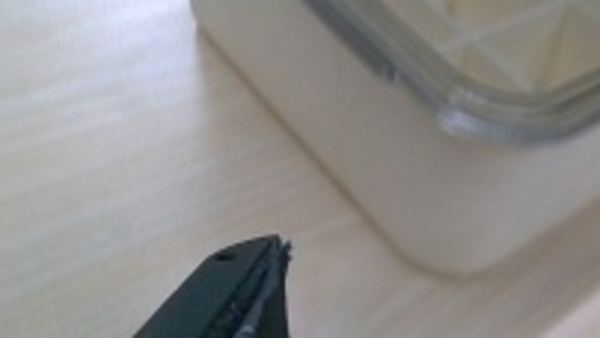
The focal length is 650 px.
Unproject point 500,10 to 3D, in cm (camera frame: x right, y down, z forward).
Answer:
(9.1, -7.2, 28.9)

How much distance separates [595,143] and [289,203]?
110 mm

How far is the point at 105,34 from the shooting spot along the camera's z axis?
0.987ft

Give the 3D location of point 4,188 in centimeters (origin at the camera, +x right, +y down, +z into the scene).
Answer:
(-10.0, 0.8, 24.4)

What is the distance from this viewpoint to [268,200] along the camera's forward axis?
24.3cm

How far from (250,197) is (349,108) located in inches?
2.24

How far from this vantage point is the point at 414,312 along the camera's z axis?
0.213 meters

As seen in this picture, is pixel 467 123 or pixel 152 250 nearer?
pixel 467 123

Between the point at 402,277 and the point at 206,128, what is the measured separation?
0.099 meters

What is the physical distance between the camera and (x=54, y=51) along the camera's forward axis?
29.2 centimetres

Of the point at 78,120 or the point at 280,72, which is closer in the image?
the point at 280,72

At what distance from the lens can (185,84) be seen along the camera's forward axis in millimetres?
283

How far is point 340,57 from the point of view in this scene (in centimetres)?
20.0

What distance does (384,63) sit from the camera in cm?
16.9

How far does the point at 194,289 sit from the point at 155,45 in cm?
22.6

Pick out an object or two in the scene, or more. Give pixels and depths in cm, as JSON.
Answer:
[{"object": "box", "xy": [461, 164], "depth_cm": 17.3}]

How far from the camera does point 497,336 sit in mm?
207

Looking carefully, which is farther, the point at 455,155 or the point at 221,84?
the point at 221,84
